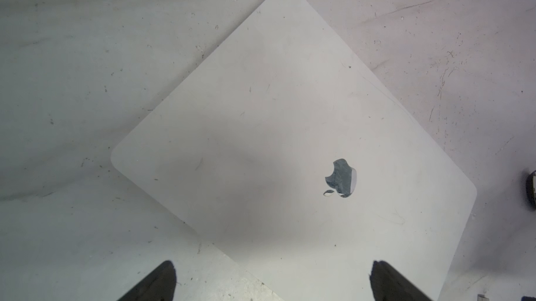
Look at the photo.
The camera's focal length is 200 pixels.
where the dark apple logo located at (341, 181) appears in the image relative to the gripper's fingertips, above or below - Above.
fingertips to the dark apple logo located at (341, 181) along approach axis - 91 mm.
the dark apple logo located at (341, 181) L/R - Right.
